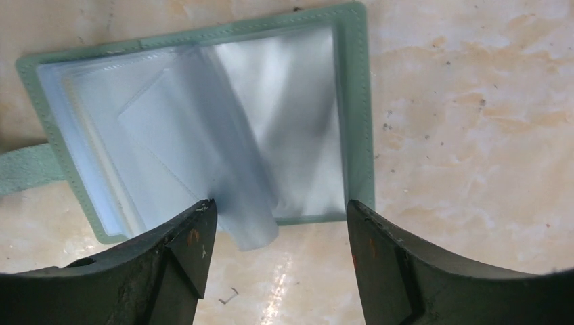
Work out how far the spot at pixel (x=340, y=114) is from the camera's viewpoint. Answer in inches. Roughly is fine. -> 6 in
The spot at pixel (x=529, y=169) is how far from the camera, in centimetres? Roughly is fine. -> 17 cm
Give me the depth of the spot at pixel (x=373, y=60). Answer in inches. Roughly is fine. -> 6 in
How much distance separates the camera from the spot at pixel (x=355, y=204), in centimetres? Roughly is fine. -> 13 cm
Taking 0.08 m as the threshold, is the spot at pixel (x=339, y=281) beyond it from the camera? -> yep
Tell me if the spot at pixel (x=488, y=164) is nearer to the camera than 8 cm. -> nope
